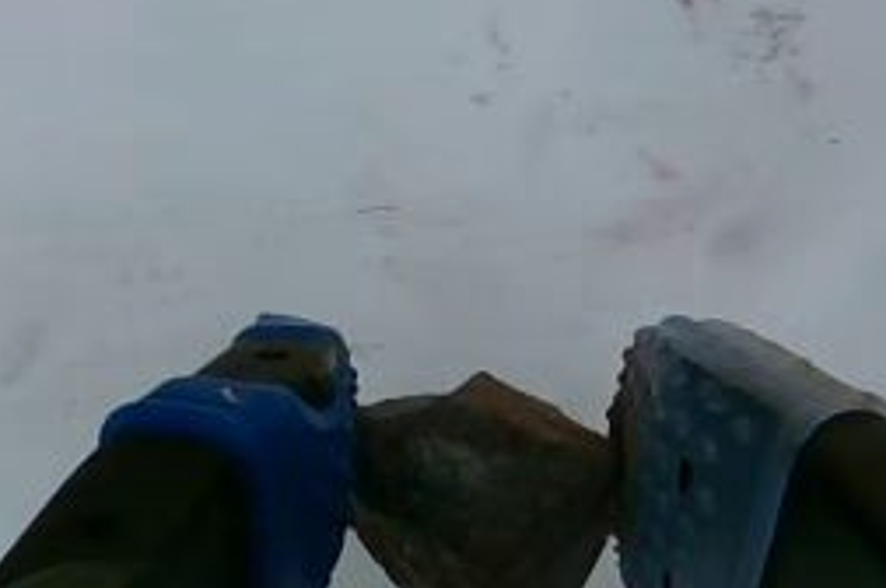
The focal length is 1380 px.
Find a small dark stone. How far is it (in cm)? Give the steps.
Pixel: (485, 491)
Edges: (360, 429), (587, 573)
Size in the image = √((587 - 360)² + (573 - 429)²) = 269 px
Actual size ≈ 2.7 cm
Distance = focal length × actual size / size in the image = 1380 × 2.7 / 269 = 13.9 cm
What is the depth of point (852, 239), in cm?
14.8
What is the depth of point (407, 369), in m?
0.158
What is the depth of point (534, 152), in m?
0.148
